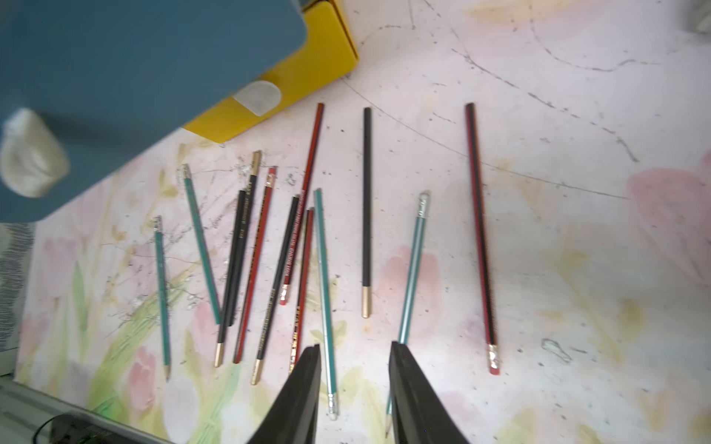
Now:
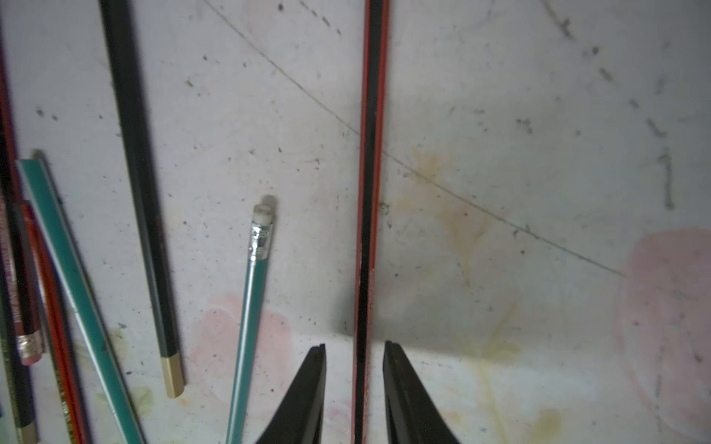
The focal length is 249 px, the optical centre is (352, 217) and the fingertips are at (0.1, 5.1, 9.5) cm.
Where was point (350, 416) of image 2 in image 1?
[482, 325]
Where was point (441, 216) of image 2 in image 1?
[515, 185]
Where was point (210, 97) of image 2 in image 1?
[400, 154]
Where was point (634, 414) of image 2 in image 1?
[692, 294]
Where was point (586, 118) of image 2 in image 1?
[573, 132]
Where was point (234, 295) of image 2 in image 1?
[405, 246]
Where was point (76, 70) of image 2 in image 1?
[342, 154]
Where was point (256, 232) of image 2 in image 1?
[421, 202]
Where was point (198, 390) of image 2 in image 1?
[377, 318]
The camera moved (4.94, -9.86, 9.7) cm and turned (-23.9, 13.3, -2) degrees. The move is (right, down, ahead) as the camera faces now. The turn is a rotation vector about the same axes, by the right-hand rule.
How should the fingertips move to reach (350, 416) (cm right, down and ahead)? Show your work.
Same point in image 1: (482, 325)
Lens distortion: small
Corrected for the turn = (482, 325) rotated by (23.9, -13.3, 2) degrees = (406, 214)
Shift in y = 214 - 416 = -202 px
Pixels from centre = 214 - 217 = -3 px
Depth = (focal length * move down - pixels from centre * move ahead) / shift = (249 * (-9.86) - (-3) * 9.7) / (-202) = (-2455.14 - (-29.1)) / (-202) = -2426.04 / (-202) = 12.0 cm
Right of the camera ≈ -0.1 cm
Down from the camera ≈ 9.0 cm
From the fingertips = (right, down, depth) - fingertips = (-0.1, 9.0, 12.0) - (0.1, 5.1, 9.5) = (-0.2, 3.9, 2.5) cm
Would the fingertips close on that exact spot? no
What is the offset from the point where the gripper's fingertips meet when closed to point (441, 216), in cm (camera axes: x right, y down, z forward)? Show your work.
Same point in image 1: (515, 185)
Lens distortion: small
Corrected for the turn = (515, 185) rotated by (23.9, -13.3, 2) degrees = (461, 83)
Shift in y = 83 - 216 = -133 px
Pixels from centre = 83 - 217 = -134 px
Depth = (focal length * move down - pixels from centre * move ahead) / shift = (249 * (-9.86) - (-134) * 9.7) / (-133) = (-2455.14 - (-1299.8)) / (-133) = -1155.34 / (-133) = 8.7 cm
Right of the camera = (x - centre x) * depth / focal length = (441 - 352) * 8.7 / 249 = 3.1 cm
Down from the camera = (y - centre y) * depth / focal length = (216 - 217) * 8.7 / 249 = 0.0 cm
From the fingertips = (right, down, depth) - fingertips = (3.1, 0.0, 8.7) - (0.1, 5.1, 9.5) = (3.0, -5.1, -0.8) cm
Would the fingertips close on that exact spot? no
